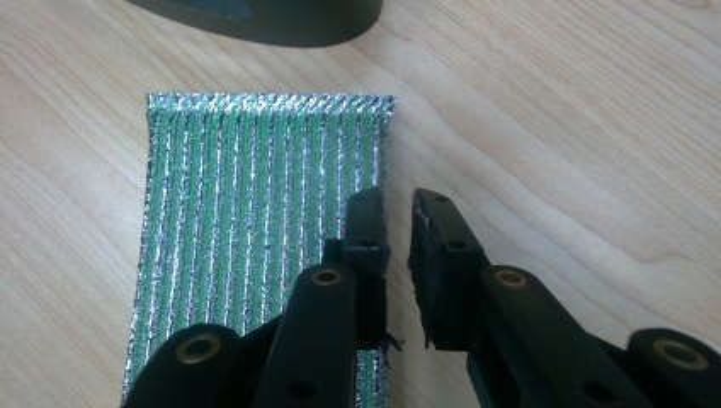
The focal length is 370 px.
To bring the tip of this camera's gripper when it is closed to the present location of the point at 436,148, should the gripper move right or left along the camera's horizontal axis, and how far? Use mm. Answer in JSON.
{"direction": "right", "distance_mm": 21}

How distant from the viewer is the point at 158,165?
12.5cm

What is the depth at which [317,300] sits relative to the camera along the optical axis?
6.5 centimetres

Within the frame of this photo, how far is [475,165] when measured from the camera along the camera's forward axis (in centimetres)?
14.5

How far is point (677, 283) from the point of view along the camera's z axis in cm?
13.7

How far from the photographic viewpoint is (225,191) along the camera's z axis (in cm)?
12.5

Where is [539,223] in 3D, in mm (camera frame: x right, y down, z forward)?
(69, 8, 141)

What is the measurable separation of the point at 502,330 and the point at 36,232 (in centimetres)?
17.0

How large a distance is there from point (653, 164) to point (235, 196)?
0.159 m

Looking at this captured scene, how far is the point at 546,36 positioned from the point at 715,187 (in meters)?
0.088

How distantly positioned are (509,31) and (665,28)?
0.065m

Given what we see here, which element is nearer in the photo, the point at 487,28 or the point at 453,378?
the point at 453,378

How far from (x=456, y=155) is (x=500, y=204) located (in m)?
0.025

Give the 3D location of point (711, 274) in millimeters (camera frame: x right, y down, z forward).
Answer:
(131, 27, 137)

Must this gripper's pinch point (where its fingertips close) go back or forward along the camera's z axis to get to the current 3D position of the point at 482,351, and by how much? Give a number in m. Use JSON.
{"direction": "back", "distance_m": 0.040}

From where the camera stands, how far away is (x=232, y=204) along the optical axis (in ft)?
0.407

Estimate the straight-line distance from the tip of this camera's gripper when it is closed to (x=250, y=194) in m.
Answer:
0.048

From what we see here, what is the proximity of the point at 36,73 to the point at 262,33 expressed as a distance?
97 mm

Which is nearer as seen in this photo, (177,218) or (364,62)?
(177,218)

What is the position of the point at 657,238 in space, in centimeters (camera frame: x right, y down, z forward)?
(11.3, 1.3, 13.9)

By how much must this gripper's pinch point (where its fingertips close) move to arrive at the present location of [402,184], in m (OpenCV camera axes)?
(0.008, -0.014, 0.031)

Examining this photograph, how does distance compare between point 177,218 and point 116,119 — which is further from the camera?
point 116,119

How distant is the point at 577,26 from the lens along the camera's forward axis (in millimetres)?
154

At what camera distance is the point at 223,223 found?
123 mm

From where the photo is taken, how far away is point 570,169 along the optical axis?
0.144 meters
